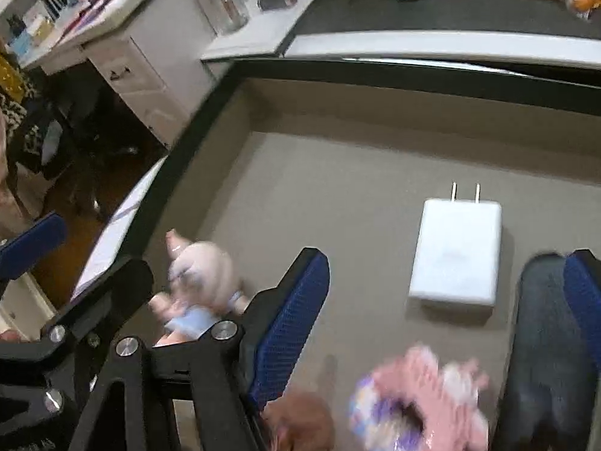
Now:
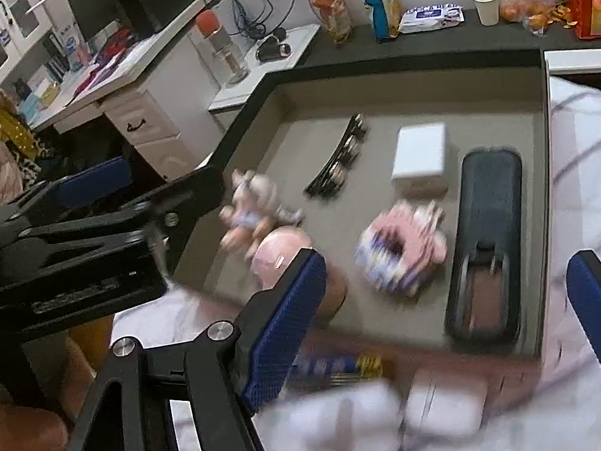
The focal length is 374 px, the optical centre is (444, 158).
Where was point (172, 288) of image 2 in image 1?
hidden
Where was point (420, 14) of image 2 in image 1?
out of view
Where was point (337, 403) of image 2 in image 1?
out of view
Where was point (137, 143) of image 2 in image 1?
[122, 92]
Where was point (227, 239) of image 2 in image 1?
hidden
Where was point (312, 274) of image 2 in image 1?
on the gripper
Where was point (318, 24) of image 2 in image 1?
out of view
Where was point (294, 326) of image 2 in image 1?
on the gripper
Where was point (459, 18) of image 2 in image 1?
out of view
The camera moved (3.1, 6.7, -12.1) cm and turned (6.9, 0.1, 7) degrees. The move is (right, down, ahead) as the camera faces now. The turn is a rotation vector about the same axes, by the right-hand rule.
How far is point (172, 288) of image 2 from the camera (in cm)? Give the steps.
In image 1: hidden, so can't triangulate
Estimated depth ≈ 26.4 cm
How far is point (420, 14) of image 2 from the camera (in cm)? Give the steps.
In image 1: out of view, so can't triangulate
Estimated depth ≈ 109.9 cm
